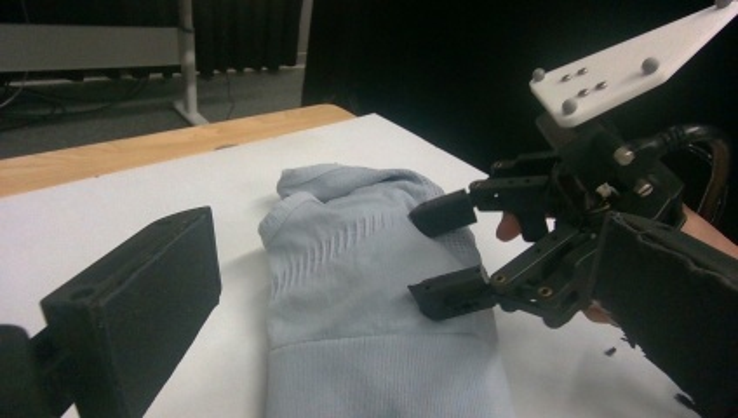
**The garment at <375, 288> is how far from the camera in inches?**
8.4 inches

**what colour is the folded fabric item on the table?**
light blue-grey

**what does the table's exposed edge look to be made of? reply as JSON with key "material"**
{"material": "wood"}

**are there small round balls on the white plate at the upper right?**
yes, several

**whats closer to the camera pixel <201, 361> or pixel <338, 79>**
Pixel <201, 361>

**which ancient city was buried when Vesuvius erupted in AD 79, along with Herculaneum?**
Pompeii was buried in that eruption.

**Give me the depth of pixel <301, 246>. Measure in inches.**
9.7 inches

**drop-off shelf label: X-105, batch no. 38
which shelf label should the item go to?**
X-105

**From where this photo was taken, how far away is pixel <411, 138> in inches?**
22.5 inches

